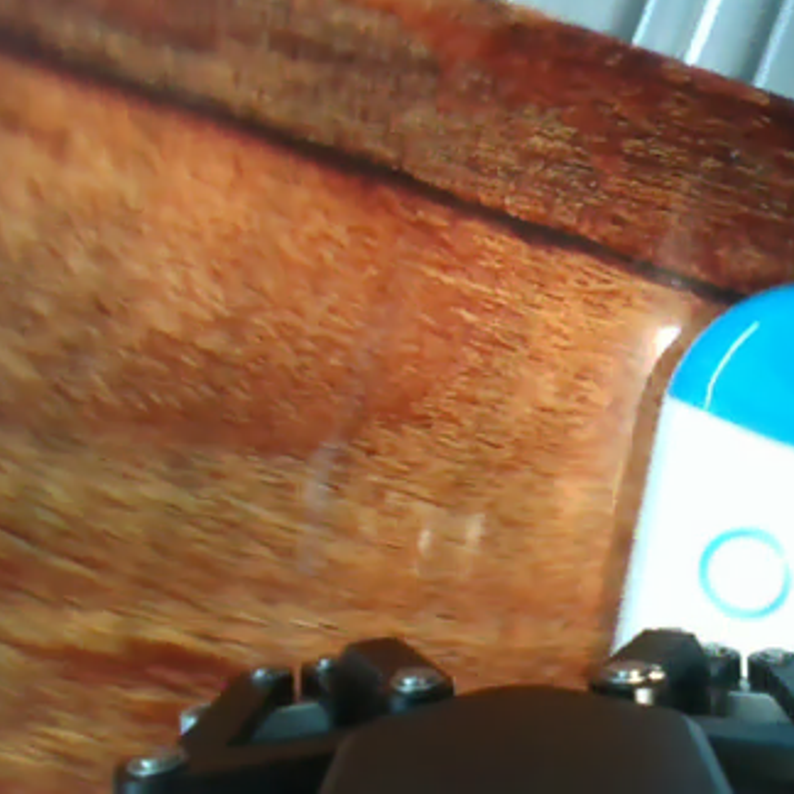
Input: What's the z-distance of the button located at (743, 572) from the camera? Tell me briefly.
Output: Seen from the camera, the button located at (743, 572) lies at a depth of 31.8 centimeters.
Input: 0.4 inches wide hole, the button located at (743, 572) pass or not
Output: no
